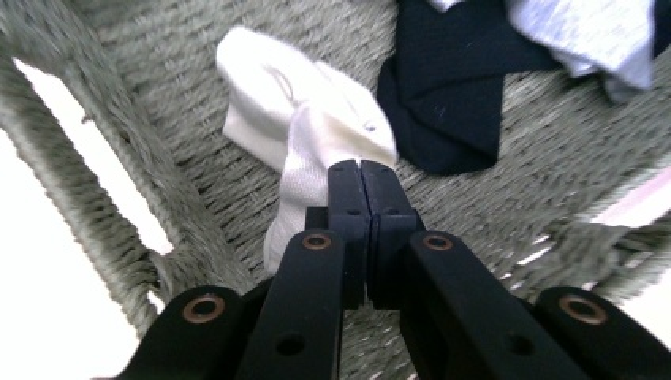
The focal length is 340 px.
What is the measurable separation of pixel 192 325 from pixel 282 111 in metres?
0.12

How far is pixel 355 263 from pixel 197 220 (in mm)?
105

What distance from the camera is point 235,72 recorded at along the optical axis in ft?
0.53

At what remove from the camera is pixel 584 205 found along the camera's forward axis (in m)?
0.15

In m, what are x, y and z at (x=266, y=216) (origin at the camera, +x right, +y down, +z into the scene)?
(-0.041, 0.015, 0.203)

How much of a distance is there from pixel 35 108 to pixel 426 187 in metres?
0.18

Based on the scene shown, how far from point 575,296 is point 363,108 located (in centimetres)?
14.2

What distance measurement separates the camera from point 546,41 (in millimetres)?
195

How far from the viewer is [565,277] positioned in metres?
0.12

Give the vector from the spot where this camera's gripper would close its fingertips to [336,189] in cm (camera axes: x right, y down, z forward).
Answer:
(-1.0, -0.2, -1.2)

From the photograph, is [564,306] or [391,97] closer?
[564,306]

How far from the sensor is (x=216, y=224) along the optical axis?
19.2cm

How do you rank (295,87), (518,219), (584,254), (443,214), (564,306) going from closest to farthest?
(564,306)
(584,254)
(295,87)
(518,219)
(443,214)

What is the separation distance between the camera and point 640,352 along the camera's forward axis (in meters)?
0.05

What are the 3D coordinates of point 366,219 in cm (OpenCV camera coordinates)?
(0.8, 0.7, 8.7)

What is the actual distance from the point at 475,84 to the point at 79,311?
0.27 metres

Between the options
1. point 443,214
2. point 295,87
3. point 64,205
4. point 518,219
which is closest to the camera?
point 64,205

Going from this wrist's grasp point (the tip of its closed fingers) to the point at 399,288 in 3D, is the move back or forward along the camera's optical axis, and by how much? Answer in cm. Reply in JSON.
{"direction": "back", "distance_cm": 2.4}

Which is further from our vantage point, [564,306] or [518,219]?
[518,219]

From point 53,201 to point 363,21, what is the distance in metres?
0.18

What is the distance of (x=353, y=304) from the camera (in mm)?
87

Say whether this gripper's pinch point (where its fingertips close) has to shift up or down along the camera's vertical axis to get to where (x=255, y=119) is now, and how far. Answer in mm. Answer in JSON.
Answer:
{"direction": "up", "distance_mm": 39}

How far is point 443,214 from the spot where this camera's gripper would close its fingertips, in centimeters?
11.7

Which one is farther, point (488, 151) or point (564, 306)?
point (488, 151)

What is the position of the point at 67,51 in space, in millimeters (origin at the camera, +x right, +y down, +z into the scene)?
(-108, -56, 138)

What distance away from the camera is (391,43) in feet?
0.68

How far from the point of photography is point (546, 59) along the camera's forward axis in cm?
20.6
